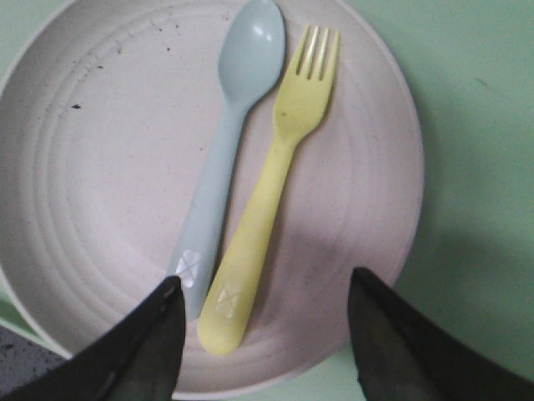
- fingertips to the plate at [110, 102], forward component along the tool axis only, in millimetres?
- About 115 mm.
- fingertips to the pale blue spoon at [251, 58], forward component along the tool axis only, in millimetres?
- About 115 mm.
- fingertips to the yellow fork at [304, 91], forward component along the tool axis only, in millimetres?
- About 108 mm.
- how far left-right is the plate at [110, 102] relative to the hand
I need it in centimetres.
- Left 8.2 cm.
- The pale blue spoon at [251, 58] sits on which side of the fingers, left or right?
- Left.
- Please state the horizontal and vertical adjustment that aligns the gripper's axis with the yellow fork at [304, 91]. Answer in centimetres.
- Right 1.6 cm and up 4.6 cm.
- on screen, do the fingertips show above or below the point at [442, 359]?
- Above.
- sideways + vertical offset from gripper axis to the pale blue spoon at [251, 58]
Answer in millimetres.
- Left 10 mm and up 60 mm.
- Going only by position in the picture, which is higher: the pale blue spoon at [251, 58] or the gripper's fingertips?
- The pale blue spoon at [251, 58].
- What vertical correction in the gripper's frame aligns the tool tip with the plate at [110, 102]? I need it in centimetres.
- Up 3.9 cm.
